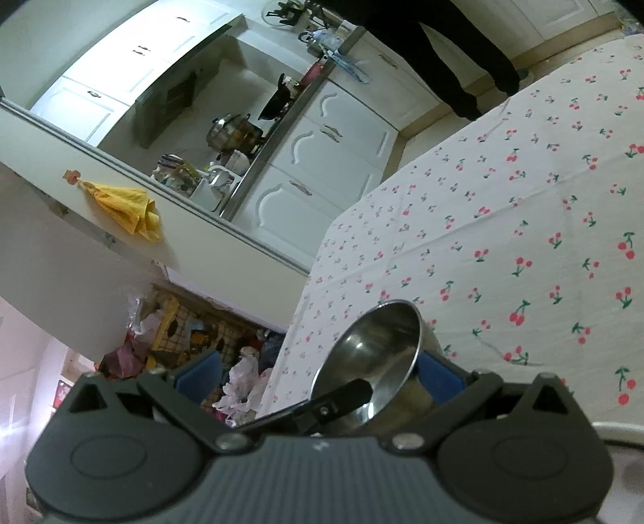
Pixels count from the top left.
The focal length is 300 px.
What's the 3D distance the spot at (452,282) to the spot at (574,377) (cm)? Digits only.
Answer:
12
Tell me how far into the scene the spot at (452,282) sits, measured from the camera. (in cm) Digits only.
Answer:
21
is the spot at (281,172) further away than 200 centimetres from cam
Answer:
no
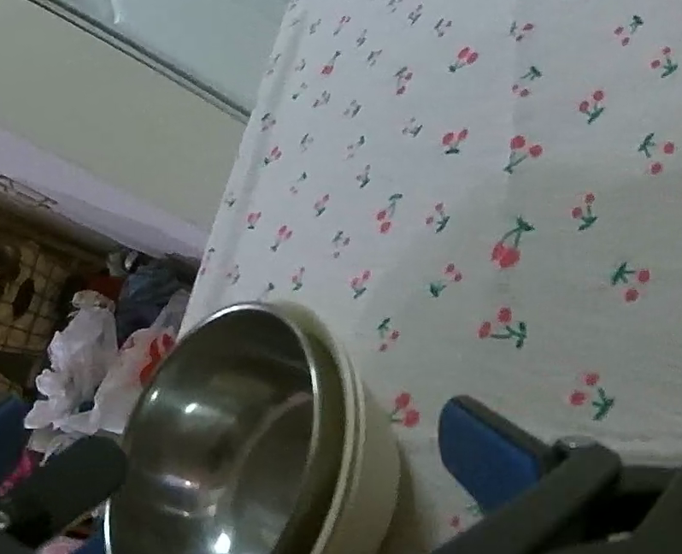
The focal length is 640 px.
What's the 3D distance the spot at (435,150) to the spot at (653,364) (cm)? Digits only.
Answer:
13
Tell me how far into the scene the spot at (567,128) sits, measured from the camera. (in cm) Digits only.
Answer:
19
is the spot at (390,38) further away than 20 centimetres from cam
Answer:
yes
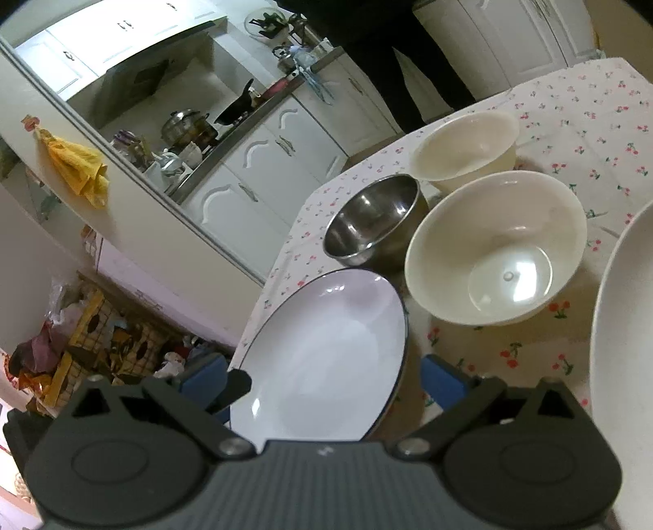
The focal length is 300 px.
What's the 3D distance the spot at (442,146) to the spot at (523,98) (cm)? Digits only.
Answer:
15
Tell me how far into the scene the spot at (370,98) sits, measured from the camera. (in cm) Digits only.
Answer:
145
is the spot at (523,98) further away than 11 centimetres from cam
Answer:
yes
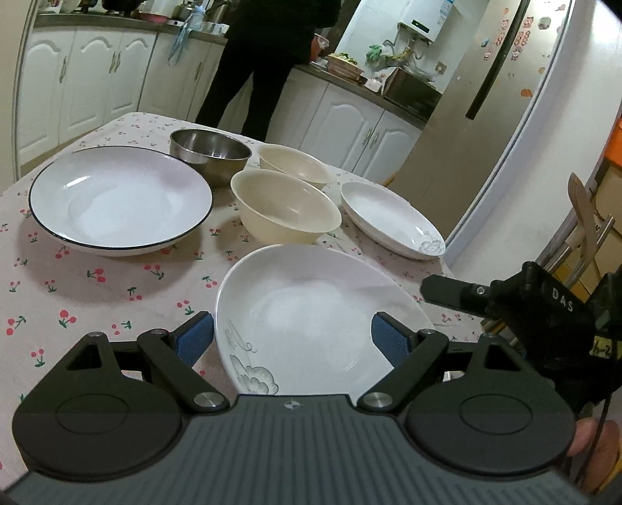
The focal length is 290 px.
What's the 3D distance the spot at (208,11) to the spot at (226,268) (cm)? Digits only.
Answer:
222
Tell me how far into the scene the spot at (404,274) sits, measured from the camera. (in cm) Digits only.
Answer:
30
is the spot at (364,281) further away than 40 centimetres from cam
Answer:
no
